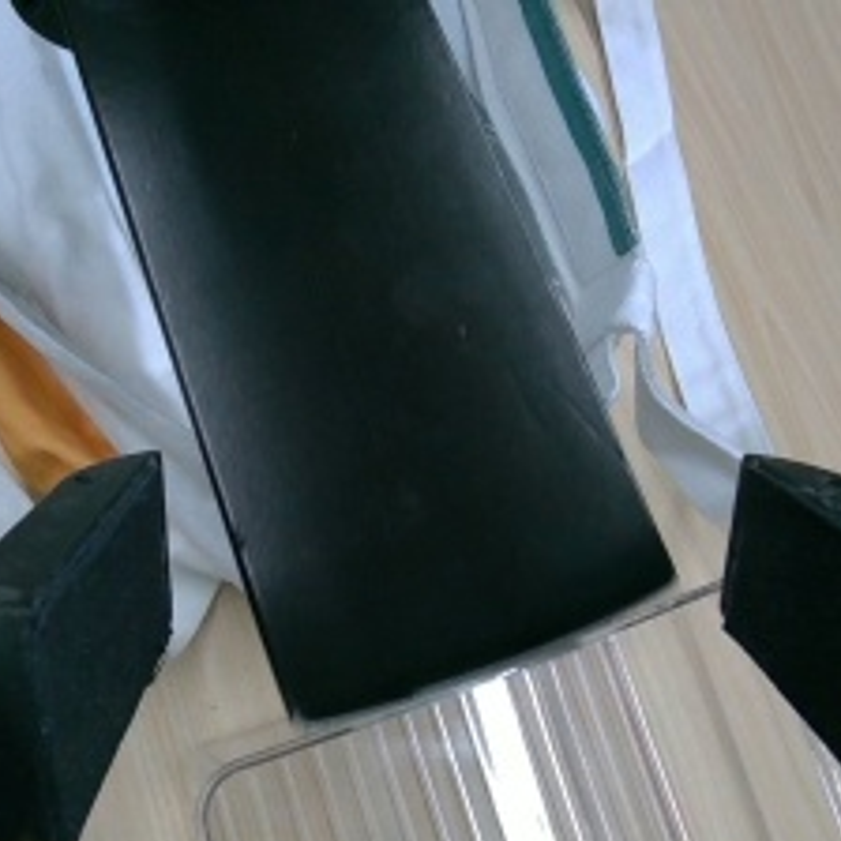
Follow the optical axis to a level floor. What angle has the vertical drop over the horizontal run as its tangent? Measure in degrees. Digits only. 63
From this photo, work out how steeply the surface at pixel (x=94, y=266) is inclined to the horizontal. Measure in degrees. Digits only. 8
